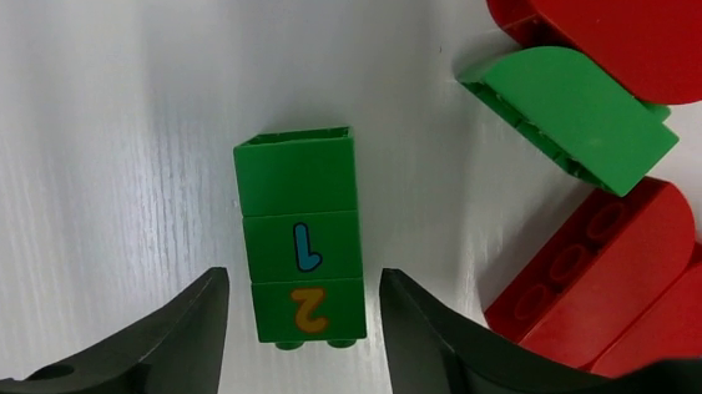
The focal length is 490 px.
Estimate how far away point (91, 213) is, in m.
0.170
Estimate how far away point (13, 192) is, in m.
0.170
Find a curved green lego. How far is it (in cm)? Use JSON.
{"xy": [571, 116], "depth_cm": 11.9}
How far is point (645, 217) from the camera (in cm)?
12.4
